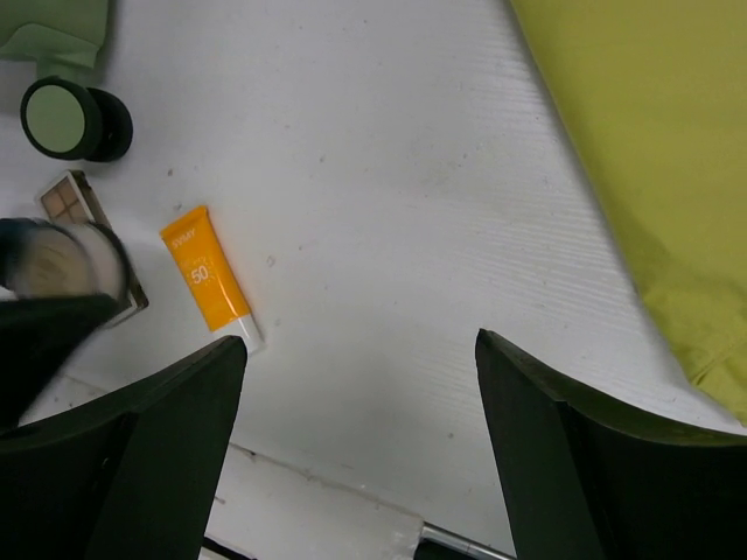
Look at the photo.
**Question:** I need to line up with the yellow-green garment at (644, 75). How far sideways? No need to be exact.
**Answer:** 14 centimeters to the right

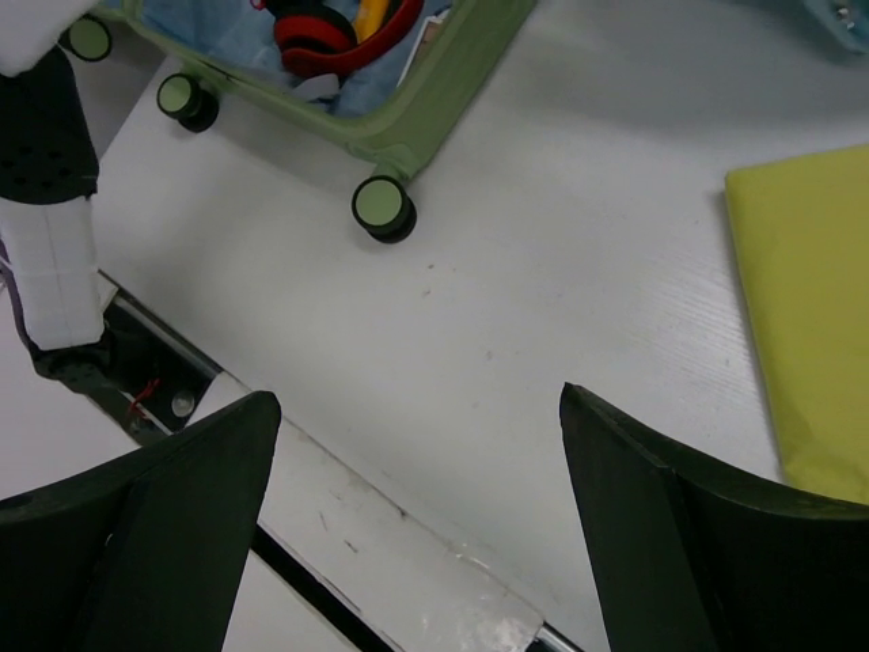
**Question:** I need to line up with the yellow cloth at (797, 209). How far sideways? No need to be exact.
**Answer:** 28 centimeters to the right

